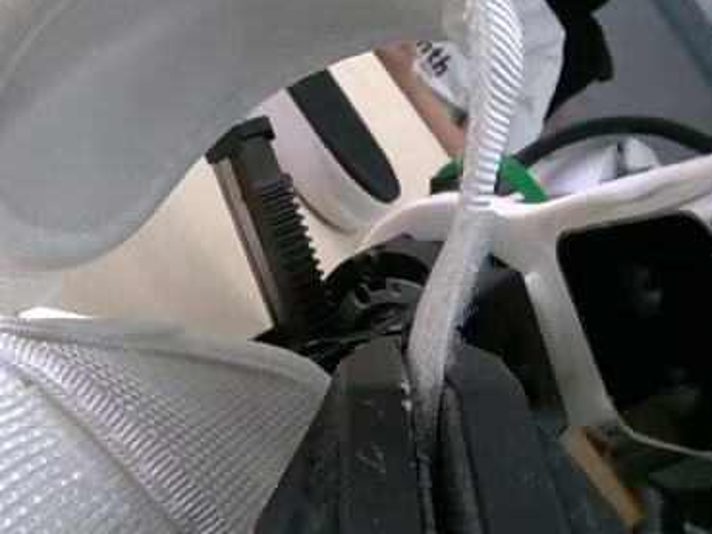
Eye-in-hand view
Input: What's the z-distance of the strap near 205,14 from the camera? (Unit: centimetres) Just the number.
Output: 10.1
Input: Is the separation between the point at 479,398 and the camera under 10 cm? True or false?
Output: True
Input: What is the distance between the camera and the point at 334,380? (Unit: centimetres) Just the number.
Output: 8.5
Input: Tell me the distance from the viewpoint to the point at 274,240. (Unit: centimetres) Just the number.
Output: 15.6
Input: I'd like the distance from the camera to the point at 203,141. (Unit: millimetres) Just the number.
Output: 129
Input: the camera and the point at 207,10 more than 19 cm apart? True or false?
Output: False
